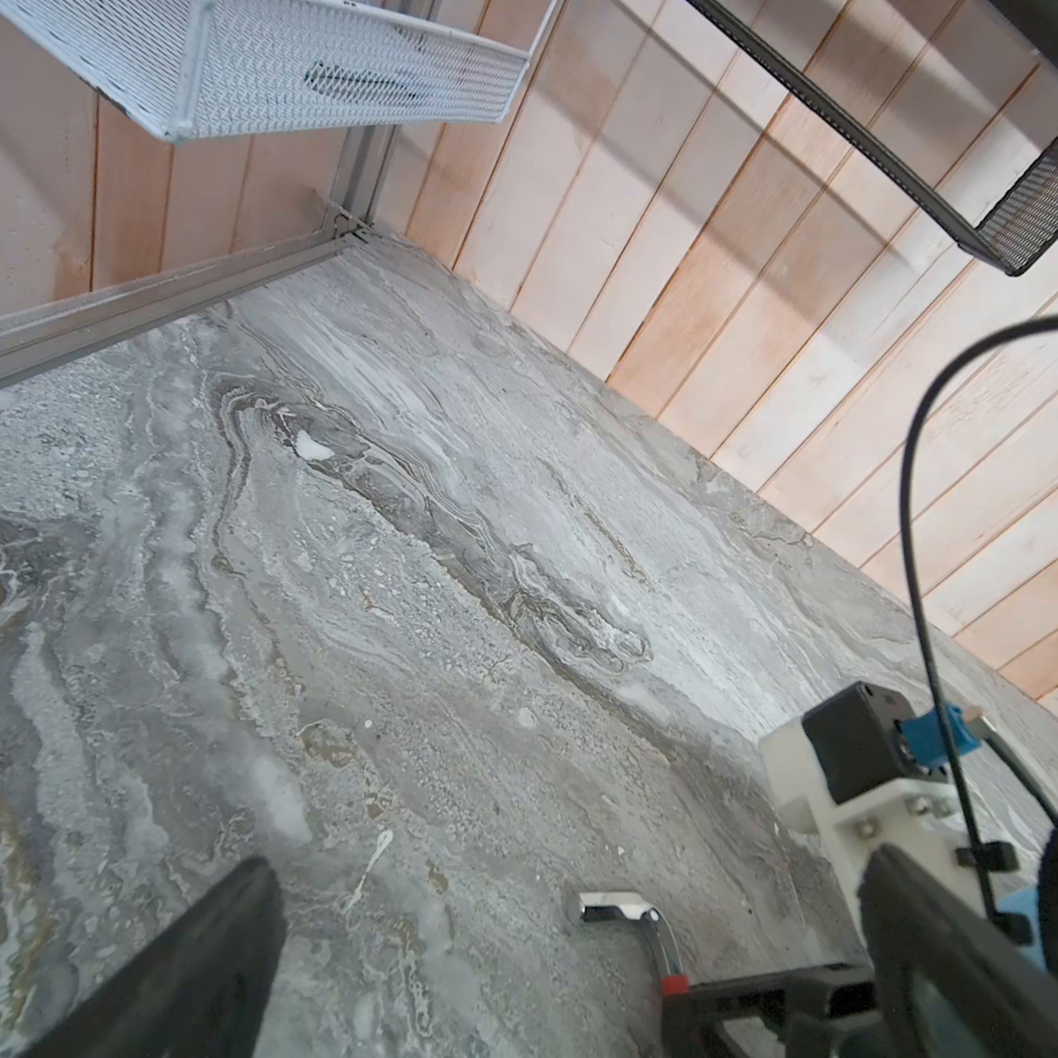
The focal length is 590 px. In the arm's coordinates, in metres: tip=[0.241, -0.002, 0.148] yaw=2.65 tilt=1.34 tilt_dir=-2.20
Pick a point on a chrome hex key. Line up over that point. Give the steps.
Chrome hex key: pixel (624, 911)
Spot straight below the gripper: below the picture
Offset right in the picture ≈ 0.111 m
Offset up in the picture ≈ 0.056 m
Picture right, in the arm's axes = (cos(yaw), sin(yaw)) = (cos(2.65), sin(2.65)) = (-0.882, 0.472)
Picture up, in the arm's axes = (-sin(yaw), cos(yaw)) = (-0.472, -0.882)
Move = offset right × picture right + offset up × picture up = 0.111 × (-0.882, 0.472) + 0.056 × (-0.472, -0.882) = (-0.124, 0.003) m
Target = tip + move = (0.241, -0.002) + (-0.124, 0.003) = (0.117, 0.001) m
Length of the move = √((-0.124)² + 0.003²) = 0.124 m
Lined up before the move (within 0.02 m)? 0.124 ≥ 0.02, so no
